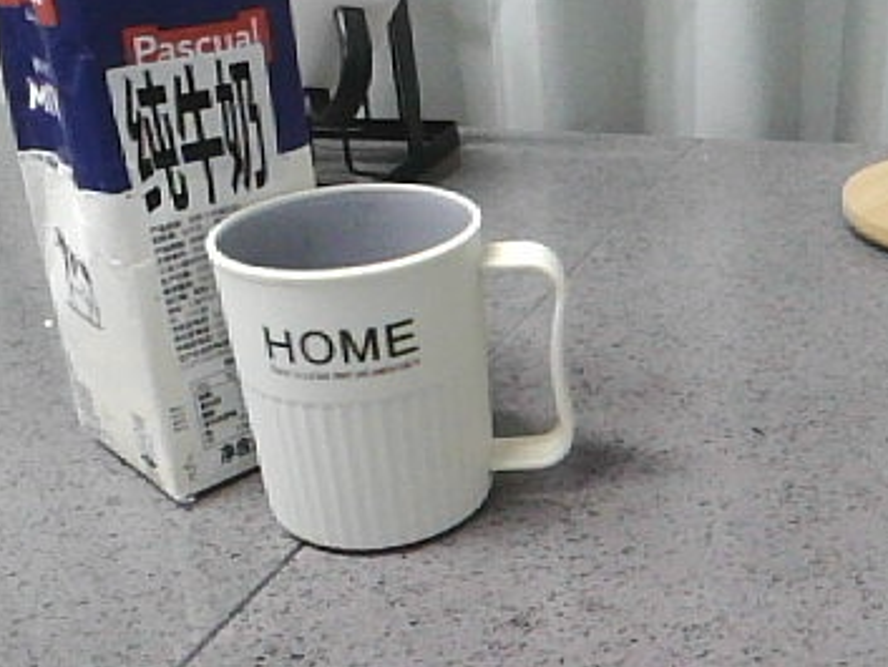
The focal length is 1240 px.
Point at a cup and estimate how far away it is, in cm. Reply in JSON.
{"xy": [350, 285], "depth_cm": 34.6}
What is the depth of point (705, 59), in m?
0.779
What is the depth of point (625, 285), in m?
0.575
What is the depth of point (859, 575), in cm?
36.8
